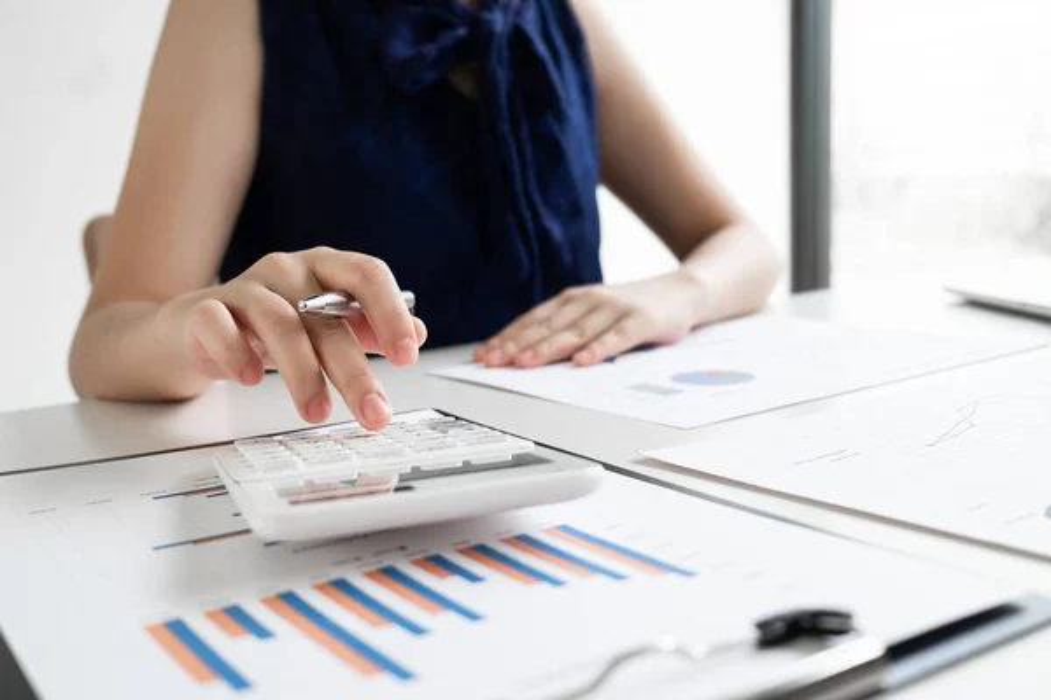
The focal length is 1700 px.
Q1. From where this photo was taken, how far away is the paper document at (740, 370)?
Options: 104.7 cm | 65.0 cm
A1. 104.7 cm

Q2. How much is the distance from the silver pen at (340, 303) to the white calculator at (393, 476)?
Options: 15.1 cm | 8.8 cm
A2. 15.1 cm

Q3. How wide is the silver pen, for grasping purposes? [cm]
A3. 1.1 cm

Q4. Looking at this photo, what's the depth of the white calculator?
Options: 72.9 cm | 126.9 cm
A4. 72.9 cm

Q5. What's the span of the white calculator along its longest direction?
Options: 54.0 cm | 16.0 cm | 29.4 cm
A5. 16.0 cm

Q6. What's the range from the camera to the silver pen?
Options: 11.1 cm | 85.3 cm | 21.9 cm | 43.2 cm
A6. 85.3 cm

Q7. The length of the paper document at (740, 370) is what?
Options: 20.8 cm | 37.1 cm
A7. 37.1 cm

